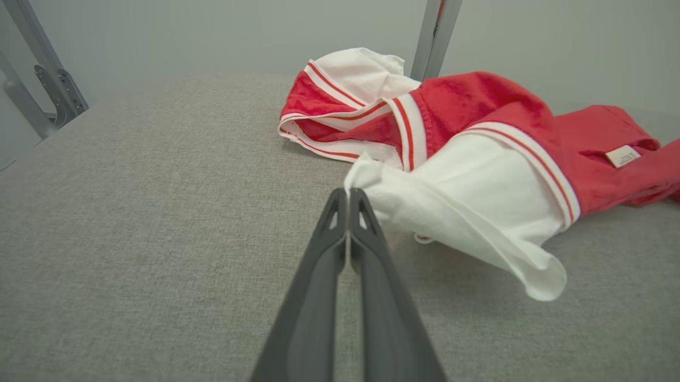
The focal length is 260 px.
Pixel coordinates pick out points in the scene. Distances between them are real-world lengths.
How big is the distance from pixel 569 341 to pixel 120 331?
0.809ft

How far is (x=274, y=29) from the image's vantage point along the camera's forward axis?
0.62 meters

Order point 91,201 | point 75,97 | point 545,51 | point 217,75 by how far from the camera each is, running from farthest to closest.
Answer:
point 75,97, point 545,51, point 217,75, point 91,201

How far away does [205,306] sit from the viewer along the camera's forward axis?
0.14 meters

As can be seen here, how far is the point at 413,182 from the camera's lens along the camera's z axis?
0.11 metres

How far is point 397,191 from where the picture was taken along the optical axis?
0.340 feet

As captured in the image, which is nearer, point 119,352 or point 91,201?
point 119,352

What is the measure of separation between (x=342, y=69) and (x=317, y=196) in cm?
14.6

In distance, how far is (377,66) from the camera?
0.28 metres

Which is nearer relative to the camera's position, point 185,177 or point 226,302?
point 226,302

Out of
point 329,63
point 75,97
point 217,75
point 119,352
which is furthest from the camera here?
point 75,97

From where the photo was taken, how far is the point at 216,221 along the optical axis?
0.586 ft

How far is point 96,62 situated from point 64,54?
88 millimetres

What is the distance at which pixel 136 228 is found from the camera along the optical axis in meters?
0.17

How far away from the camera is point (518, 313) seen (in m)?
0.15

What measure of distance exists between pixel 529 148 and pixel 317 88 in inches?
7.53

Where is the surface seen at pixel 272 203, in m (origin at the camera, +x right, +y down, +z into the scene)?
(-0.050, 0.016, 0.192)

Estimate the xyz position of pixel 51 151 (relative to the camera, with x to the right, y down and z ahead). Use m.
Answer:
(-0.283, -0.030, 0.238)

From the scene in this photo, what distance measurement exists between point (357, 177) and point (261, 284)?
9.4 cm

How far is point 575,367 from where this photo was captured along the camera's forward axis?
131 millimetres

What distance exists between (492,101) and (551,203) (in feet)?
0.26

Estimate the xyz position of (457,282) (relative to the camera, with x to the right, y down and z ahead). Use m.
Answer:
(0.073, 0.062, 0.159)

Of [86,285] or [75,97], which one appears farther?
[75,97]
